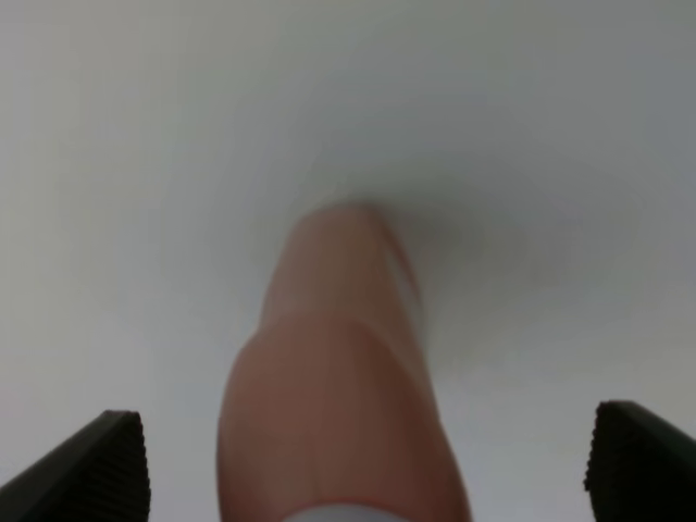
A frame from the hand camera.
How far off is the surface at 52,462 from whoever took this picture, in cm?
around 9.8 cm

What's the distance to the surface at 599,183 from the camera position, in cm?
around 16.0 cm

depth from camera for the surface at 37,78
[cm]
around 15.5 cm

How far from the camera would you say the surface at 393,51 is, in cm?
around 15.1 cm

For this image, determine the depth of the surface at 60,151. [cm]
around 16.0 cm

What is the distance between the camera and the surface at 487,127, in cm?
around 15.6 cm

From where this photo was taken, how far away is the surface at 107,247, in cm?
around 16.7 cm

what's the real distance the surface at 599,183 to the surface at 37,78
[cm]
around 13.5 cm

